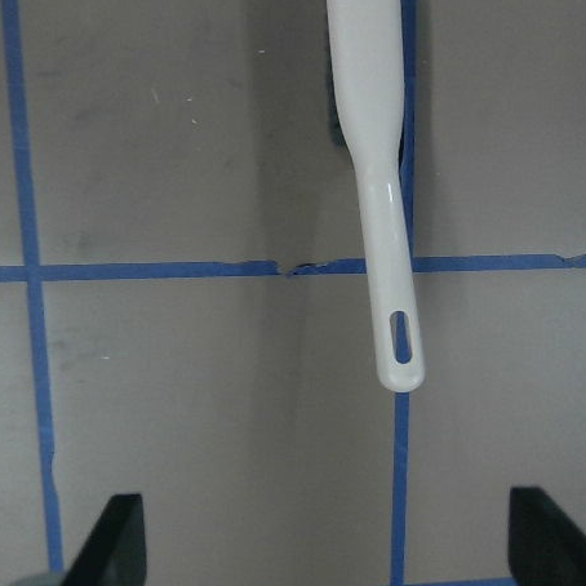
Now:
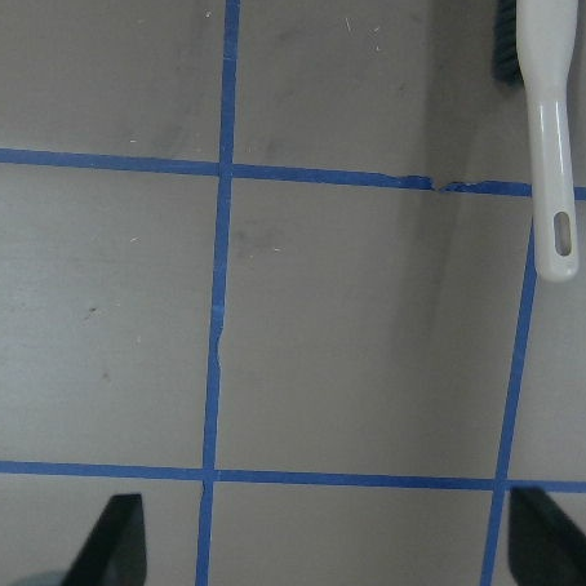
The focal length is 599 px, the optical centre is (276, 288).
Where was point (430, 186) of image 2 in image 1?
[275, 271]
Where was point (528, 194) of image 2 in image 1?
hidden
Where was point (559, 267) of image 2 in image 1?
[400, 376]
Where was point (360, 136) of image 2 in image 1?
[186, 222]
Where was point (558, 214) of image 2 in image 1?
[394, 314]
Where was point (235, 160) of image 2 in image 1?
[43, 261]
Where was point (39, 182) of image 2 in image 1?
out of view
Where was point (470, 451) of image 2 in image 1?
[357, 557]
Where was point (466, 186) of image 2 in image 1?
[317, 268]
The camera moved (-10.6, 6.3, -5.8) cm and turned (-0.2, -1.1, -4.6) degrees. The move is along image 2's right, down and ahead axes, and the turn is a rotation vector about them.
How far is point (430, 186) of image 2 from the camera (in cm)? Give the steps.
In image 1: (275, 271)
Lens distortion: small
Corrected for the turn = (275, 271) rotated by (0.2, 1.1, 4.6) degrees = (288, 269)
Shift in x = 288 - 430 = -142 px
Pixels from centre = 288 - 276 = 12 px
Depth = (focal length · move right - pixels from centre · move ahead) / shift = (599 · (-10.6) - 12 · (-5.8)) / (-142) = (-6349.4 - (-69.6)) / (-142) = -6279.8 / (-142) = 44.2 cm
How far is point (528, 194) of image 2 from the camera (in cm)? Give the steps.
In image 1: hidden, so can't triangulate
Depth ≈ 44.8 cm
